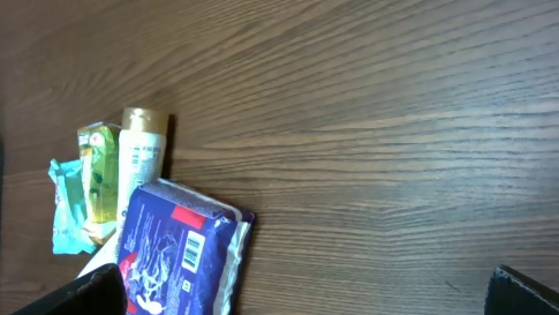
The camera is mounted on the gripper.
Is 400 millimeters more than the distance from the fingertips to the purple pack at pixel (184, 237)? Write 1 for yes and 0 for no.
1
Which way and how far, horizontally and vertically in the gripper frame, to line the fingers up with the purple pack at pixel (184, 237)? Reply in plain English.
Move the gripper 105 millimeters left and 135 millimeters down.
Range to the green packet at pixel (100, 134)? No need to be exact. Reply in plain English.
416 millimeters from the camera.
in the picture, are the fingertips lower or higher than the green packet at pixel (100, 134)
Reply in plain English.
The fingertips are lower in the picture.
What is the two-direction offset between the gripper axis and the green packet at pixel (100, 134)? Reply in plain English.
You'd move 229 millimeters left and 87 millimeters down.
